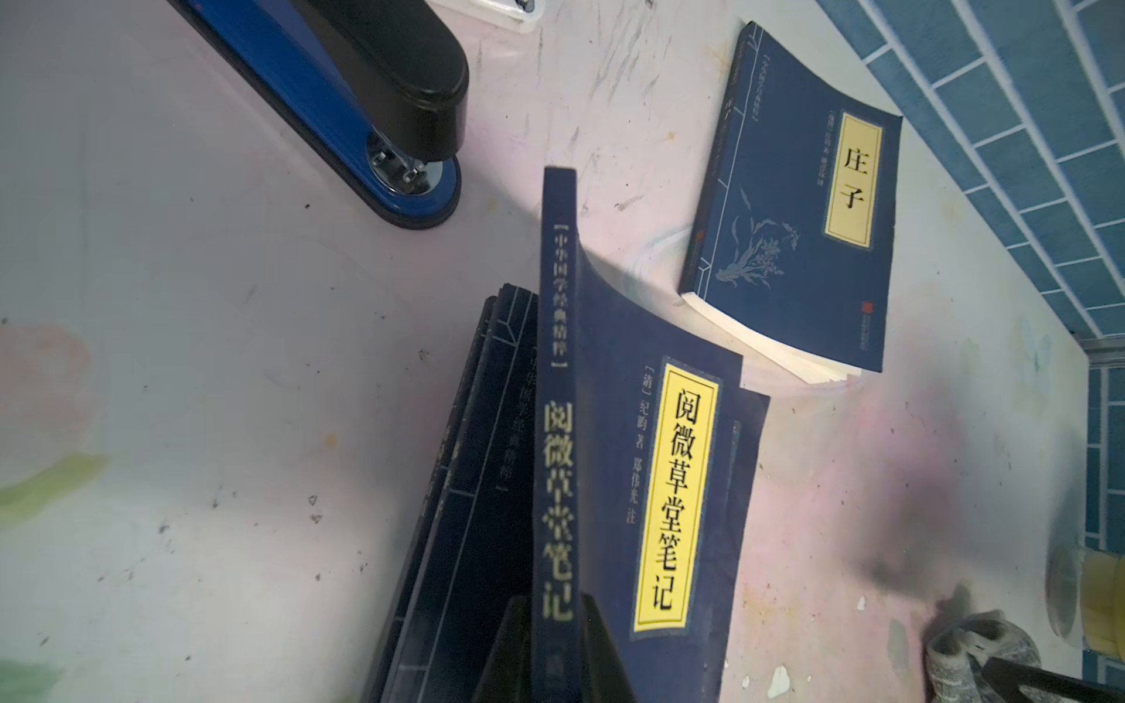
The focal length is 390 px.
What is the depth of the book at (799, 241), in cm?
25.8
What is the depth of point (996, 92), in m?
0.351
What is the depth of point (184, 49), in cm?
13.4
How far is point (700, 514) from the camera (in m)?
0.150
